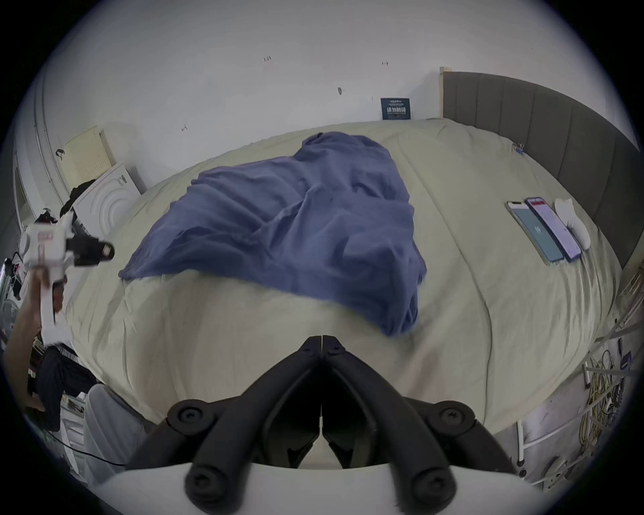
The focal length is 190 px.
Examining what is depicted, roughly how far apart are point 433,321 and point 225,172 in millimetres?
582

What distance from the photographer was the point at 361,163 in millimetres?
340

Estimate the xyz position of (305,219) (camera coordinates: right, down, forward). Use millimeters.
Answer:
(-22, -50, 249)

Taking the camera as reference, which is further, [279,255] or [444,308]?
[279,255]

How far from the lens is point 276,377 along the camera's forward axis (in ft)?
0.217

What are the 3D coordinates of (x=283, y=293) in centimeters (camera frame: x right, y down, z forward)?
(-4.3, 4.0, 20.5)

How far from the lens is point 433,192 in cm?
27.9

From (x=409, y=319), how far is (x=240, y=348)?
0.545 ft

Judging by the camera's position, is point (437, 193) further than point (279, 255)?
Yes

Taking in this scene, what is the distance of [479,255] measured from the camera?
7.28 inches

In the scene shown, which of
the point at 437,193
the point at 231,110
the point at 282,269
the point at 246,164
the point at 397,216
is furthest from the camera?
the point at 231,110

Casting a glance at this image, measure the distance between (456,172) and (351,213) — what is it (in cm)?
28.2

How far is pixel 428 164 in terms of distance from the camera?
34.4cm

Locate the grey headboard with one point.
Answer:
(556, 140)

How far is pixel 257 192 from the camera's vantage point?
0.350m

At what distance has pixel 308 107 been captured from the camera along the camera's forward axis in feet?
2.736

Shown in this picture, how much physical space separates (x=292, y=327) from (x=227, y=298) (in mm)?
96

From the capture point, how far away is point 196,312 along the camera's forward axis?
8.05 inches
